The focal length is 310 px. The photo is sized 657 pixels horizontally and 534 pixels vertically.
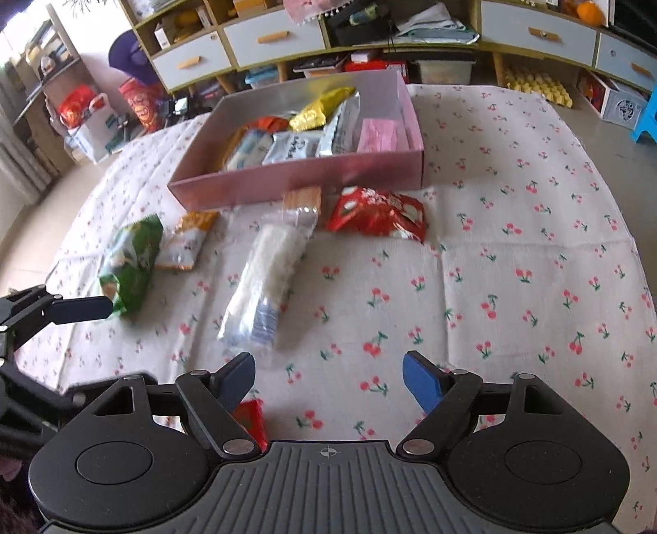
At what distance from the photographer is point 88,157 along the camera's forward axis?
1.416 m

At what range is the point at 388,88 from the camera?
0.342 m

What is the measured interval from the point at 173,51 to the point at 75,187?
3.790 ft

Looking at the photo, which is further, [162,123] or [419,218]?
[162,123]

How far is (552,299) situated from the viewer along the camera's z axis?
0.182 metres

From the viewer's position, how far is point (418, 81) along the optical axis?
0.961 m

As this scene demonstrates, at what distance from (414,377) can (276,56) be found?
1215 millimetres

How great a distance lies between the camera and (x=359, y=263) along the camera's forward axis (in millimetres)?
234

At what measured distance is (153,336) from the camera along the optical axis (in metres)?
0.237

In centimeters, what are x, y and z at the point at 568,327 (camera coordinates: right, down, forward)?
(17.1, 3.1, 16.9)

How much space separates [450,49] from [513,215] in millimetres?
965

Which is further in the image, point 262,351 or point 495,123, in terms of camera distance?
point 495,123

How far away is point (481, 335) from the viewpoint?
0.185 metres

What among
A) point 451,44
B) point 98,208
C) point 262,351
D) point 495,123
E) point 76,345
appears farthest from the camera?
point 451,44

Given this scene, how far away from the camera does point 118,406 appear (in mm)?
65

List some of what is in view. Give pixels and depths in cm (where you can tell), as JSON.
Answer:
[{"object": "cherry-print counter", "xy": [533, 254], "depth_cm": 20.3}, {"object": "long clear sleeve", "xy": [266, 279]}, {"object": "green bag", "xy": [131, 263], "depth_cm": 24.6}, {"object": "red bag", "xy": [378, 213], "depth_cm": 22.9}, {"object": "pink box", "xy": [295, 177], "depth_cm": 26.1}, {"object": "small orange-and-white packet", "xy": [187, 240], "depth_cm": 26.7}]

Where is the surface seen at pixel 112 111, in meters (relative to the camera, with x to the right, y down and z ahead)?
(-1.289, -1.020, 1.257)

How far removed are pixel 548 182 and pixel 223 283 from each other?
0.321m
